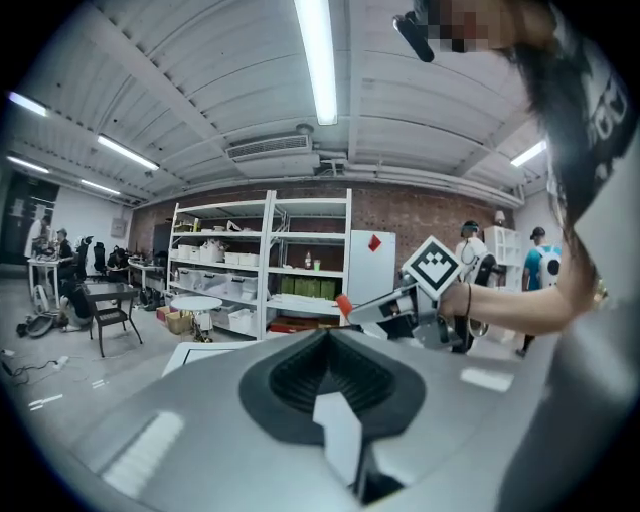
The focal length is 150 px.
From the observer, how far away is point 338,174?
7.342 feet

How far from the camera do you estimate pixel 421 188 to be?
7.391 feet

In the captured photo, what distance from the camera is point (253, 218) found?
260.5 cm

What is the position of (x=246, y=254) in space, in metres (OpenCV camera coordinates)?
(-0.959, -0.013, 1.860)

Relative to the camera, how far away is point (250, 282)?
1767 millimetres

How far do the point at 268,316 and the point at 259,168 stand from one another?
7.793 feet

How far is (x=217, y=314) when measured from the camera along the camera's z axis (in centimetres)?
178.8

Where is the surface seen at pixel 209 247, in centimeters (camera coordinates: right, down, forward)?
(-164.0, -11.9, 198.2)

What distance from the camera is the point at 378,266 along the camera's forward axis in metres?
1.676

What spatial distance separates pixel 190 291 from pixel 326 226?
2423 millimetres

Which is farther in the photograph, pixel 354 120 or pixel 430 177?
pixel 430 177

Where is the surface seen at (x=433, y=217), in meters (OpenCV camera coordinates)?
(1.938, -0.657, 2.203)

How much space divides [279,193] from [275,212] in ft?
1.802

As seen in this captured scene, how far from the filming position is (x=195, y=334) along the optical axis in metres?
1.624

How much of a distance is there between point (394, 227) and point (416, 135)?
1.430m

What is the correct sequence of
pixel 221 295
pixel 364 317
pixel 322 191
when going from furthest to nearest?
pixel 322 191 → pixel 221 295 → pixel 364 317

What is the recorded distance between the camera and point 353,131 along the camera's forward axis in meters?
1.536

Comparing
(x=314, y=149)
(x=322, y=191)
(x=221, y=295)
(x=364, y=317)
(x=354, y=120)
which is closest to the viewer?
(x=364, y=317)

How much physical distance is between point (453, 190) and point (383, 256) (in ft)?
6.597

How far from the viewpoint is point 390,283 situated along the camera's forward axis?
64.89 inches

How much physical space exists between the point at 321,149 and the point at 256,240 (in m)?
1.874

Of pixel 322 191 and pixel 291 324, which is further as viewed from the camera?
pixel 322 191

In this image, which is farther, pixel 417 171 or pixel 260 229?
pixel 260 229
